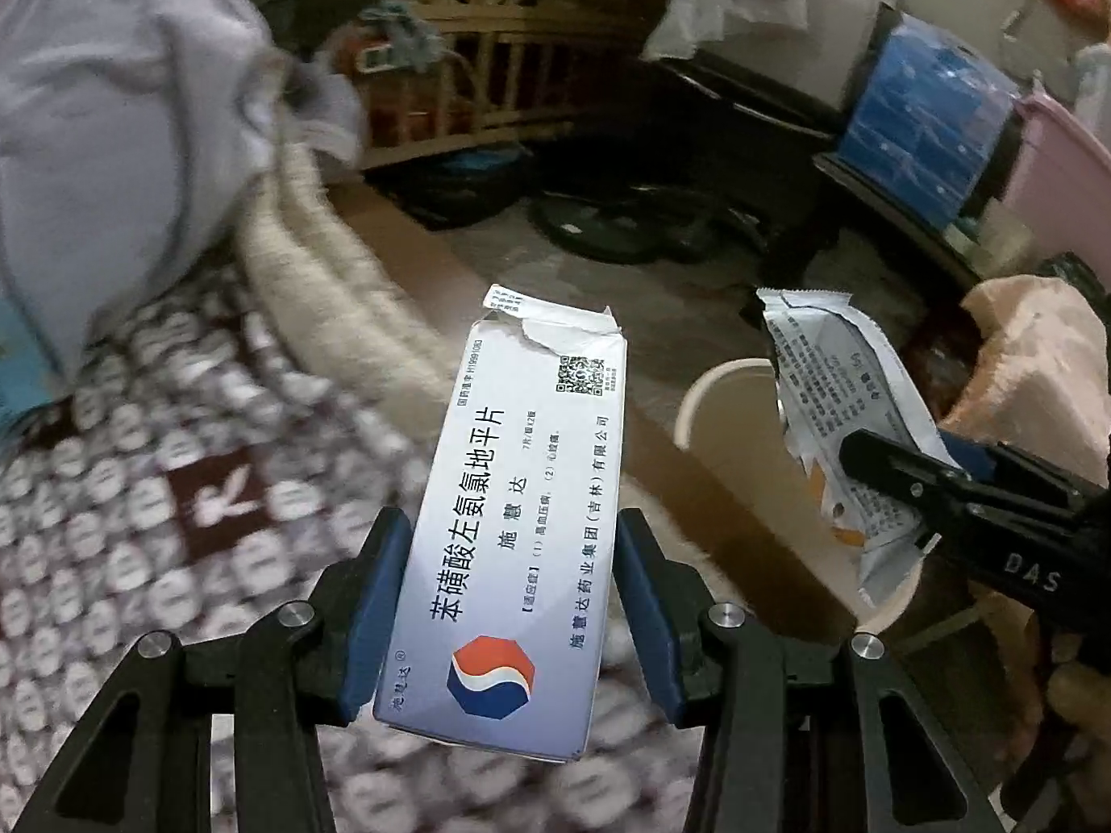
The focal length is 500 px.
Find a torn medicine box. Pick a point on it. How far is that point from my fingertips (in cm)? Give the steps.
Where the fingertips would meet: at (508, 533), depth ≈ 13.1 cm
Torn medicine box: at (517, 530), depth ≈ 11.0 cm
Ahead = object depth - fingertip depth = 11.0 - 13.1 = -2.1 cm
Right of the fingertips ≈ 0.2 cm
Down from the fingertips ≈ -0.6 cm
Straight-line distance = sqrt(ahead^2 + right^2 + down^2) = sqrt((-2.1)^2 + 0.2^2 + (-0.6)^2) = 2.2 cm
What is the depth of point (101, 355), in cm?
23.6
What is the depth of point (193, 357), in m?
0.230
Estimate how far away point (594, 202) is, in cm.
123.0
